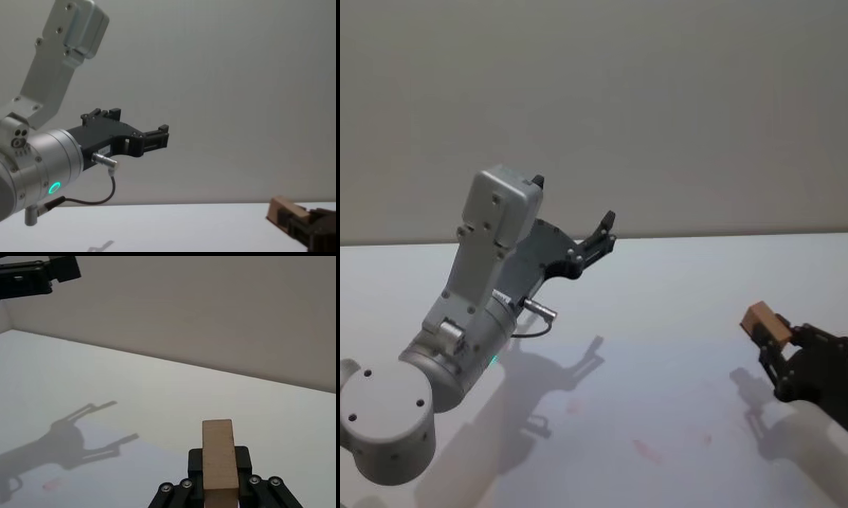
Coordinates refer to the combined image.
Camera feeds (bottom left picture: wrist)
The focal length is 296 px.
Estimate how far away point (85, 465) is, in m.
0.33
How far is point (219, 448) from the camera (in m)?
0.16
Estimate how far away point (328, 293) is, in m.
0.37
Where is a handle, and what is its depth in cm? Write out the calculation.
Pixel: (219, 463)
Endpoints: (201, 468), (237, 466)
Span in the image = sqrt((237 - 201)**2 + (468 - 466)**2) = 36 px
Physical span ~ 1.8 cm
Distance from the camera = focal length * physical span / span in the image = 296 * 1.8 / 36 = 14.8 cm
